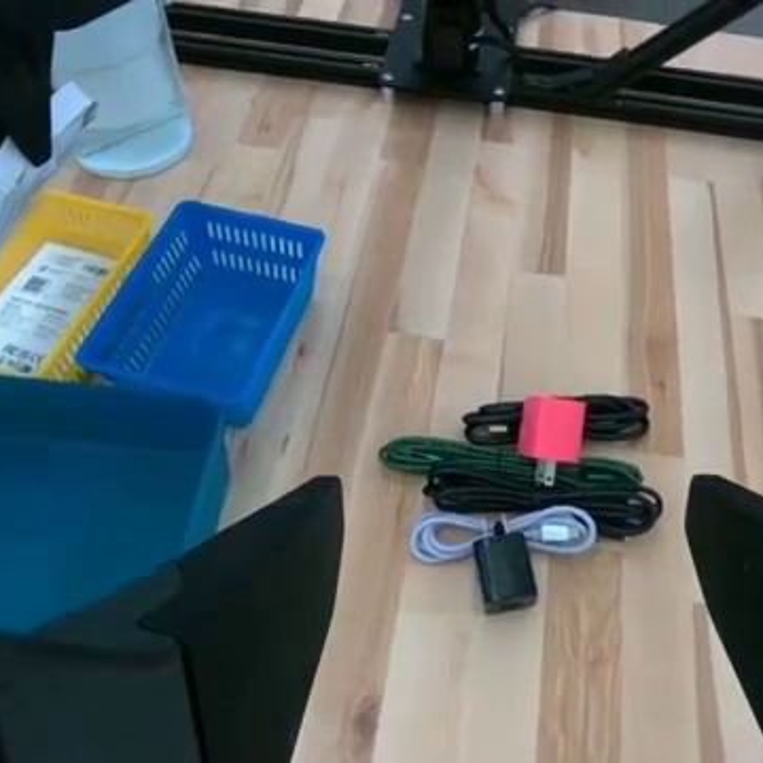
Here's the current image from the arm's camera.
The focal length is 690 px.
With columns numbered from the right edge, is the column shift that would bring the small black plug-in charger block at (501,549) to the centre negative or positive? positive
If this photo were printed across a two-page spread, which page would the small black plug-in charger block at (501,549) be on, left or right? right
